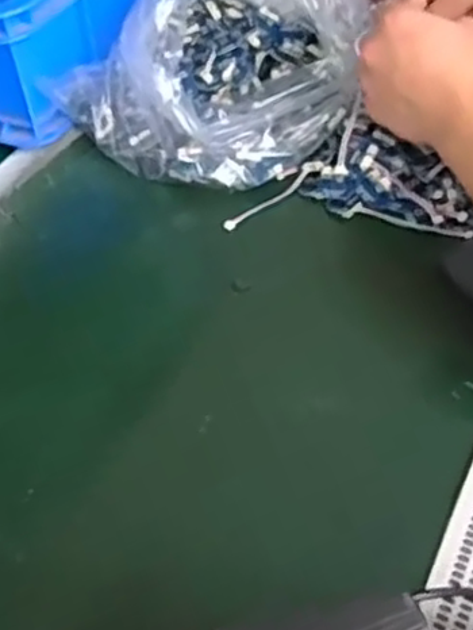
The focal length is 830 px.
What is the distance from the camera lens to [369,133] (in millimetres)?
595

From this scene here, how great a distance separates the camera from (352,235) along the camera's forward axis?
22.28 inches

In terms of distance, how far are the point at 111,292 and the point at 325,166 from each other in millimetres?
182

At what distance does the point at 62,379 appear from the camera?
1.592ft

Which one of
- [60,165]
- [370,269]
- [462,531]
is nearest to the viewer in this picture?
[462,531]

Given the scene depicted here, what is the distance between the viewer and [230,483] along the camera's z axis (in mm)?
426

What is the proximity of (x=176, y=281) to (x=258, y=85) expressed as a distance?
213 millimetres

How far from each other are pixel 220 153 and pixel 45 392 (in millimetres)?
217

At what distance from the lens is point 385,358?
1.583 feet

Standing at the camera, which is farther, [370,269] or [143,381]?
[370,269]

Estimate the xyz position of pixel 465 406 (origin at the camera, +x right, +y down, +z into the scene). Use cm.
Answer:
(12.3, 4.8, 45.6)

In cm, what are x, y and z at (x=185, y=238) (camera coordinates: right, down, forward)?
(-3.5, -5.3, 56.4)

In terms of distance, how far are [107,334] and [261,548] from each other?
0.574ft

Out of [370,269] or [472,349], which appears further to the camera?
[370,269]

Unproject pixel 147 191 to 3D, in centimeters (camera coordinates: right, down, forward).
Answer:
(-6.5, -9.1, 60.1)

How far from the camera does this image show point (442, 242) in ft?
1.804

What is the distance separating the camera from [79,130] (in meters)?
0.645

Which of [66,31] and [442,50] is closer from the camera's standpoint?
[442,50]

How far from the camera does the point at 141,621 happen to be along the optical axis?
1.238 ft

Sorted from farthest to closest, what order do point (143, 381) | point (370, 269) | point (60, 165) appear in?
point (60, 165), point (370, 269), point (143, 381)

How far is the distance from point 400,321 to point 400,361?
0.035m

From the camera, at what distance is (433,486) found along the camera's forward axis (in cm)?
41.9

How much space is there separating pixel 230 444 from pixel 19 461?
113mm
